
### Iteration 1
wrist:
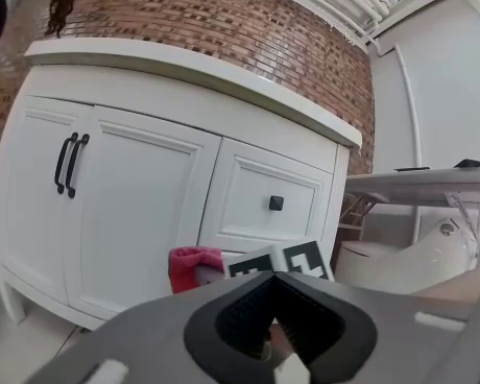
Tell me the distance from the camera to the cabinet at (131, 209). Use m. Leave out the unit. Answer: 0.285

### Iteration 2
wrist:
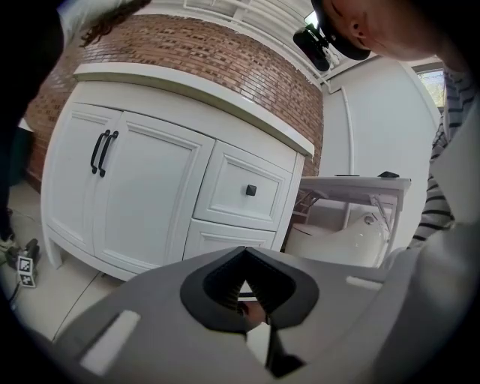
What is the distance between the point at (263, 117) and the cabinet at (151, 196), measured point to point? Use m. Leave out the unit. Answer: 0.386
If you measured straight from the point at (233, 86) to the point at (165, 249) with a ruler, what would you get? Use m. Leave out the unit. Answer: 1.169
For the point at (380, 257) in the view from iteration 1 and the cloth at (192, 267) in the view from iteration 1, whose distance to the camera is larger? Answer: point at (380, 257) in the view from iteration 1
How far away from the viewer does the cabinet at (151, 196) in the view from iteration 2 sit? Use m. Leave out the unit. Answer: 0.249
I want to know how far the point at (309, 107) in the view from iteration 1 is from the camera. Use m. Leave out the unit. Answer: 0.313
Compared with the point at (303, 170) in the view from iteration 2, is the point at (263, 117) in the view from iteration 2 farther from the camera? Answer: no
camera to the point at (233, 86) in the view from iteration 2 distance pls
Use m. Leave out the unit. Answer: 0.762
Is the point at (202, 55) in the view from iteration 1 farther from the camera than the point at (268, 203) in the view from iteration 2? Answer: no
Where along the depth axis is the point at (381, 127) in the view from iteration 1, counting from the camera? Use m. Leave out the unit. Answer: 0.975
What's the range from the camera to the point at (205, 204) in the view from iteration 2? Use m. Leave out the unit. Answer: 0.303
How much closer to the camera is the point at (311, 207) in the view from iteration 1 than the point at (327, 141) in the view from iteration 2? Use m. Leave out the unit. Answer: 0.784
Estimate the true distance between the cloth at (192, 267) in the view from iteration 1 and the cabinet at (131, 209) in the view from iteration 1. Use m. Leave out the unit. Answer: 0.166
